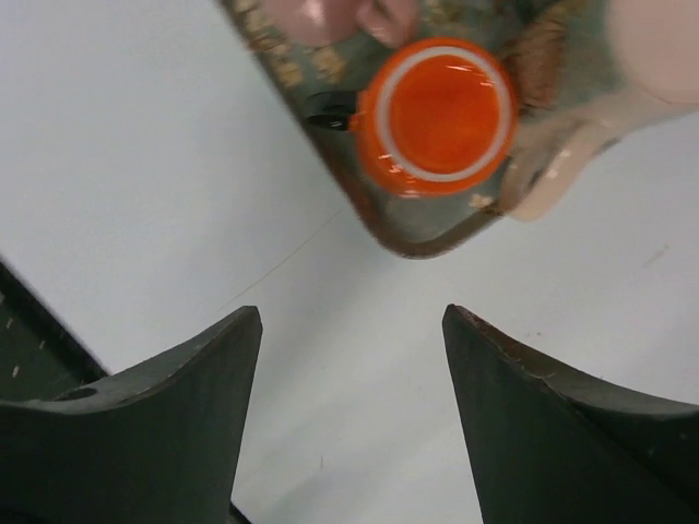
**how far away is the point at (236, 86) from the camera in this shot**
0.305 m

**How much distance separates the camera from the point at (438, 245)?**
0.315 m

**What's the length of the vector from the point at (542, 492) to the point at (294, 393)?**
0.280 m

**For the log: distance between the point at (299, 355) and the point at (236, 86)?**
0.204 m

**the camera and the point at (542, 492) more than 0.04 m apart?**
Yep

